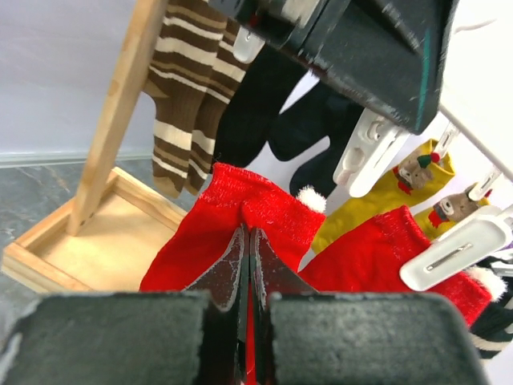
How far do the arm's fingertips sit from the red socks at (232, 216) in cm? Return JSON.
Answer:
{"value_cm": 1.3}
